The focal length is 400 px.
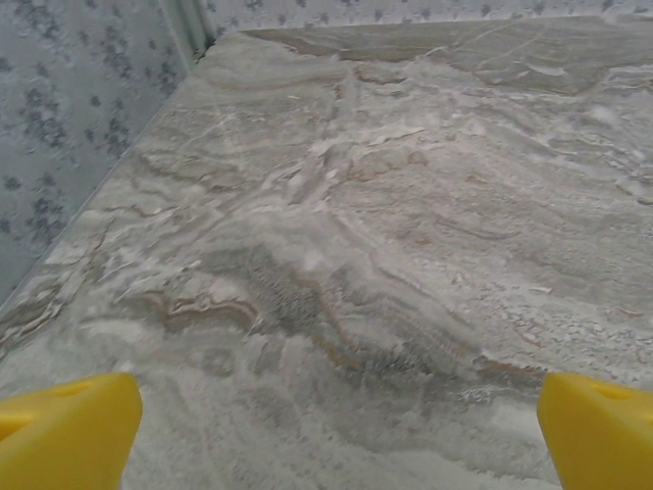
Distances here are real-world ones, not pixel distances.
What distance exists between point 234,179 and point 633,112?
11.28 inches

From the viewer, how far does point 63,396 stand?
0.078 metres

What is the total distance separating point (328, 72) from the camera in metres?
0.364

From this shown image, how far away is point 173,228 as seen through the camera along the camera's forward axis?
0.856 ft

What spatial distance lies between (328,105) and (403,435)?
0.256m

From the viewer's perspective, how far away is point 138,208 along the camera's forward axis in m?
0.277

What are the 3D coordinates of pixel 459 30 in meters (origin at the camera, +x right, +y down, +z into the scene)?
(0.132, -0.210, 0.388)

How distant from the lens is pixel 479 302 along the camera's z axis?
20.2cm

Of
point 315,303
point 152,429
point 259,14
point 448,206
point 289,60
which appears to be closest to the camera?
point 152,429

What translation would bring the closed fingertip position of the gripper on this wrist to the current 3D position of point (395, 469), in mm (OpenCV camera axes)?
(27, 56, 67)

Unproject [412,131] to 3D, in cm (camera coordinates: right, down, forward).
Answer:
(6.5, -8.4, 29.6)

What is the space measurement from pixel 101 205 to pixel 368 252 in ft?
0.640

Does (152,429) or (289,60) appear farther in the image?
(289,60)

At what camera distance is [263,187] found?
27.6cm

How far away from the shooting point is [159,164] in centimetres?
30.6

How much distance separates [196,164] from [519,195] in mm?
225

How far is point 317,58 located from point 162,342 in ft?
0.987

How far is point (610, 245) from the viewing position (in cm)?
21.4

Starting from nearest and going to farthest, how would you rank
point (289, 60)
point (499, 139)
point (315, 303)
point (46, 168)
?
point (315, 303)
point (499, 139)
point (46, 168)
point (289, 60)

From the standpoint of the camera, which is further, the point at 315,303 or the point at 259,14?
the point at 259,14

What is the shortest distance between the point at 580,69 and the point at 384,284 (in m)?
0.260

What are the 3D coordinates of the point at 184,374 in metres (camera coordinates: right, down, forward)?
(-0.069, 0.064, 0.196)

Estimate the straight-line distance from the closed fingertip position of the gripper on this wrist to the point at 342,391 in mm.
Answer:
95

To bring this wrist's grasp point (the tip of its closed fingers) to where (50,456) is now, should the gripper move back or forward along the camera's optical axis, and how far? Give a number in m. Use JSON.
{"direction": "back", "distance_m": 0.026}

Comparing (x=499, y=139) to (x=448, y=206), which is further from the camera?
(x=499, y=139)

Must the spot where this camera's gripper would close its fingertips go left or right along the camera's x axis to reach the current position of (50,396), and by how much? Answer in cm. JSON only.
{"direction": "left", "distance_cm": 5.6}

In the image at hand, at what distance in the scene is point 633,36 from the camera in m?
0.342
